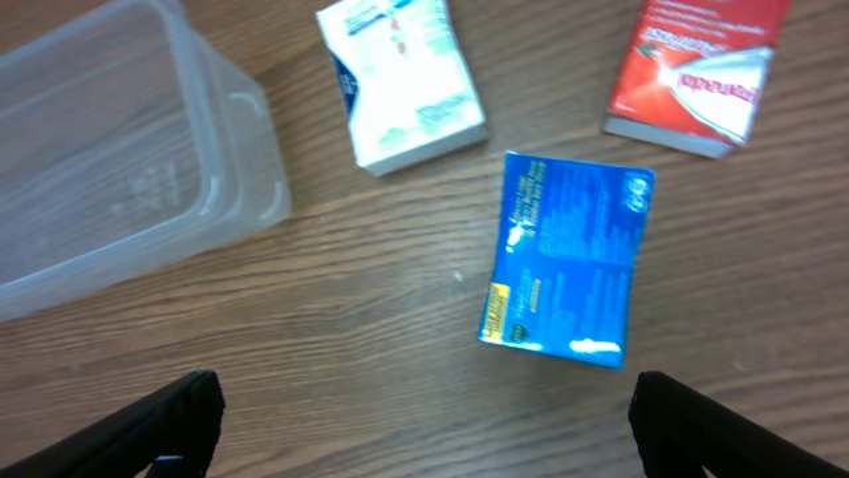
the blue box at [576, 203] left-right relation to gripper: right
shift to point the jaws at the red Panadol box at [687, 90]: right 144 mm and up 47 mm
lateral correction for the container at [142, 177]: left
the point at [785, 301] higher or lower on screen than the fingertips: higher
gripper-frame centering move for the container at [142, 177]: left 224 mm and down 27 mm
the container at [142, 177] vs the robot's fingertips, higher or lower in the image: higher
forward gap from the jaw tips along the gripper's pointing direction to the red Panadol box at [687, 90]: 173 mm
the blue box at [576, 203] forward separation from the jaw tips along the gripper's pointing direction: 154 mm
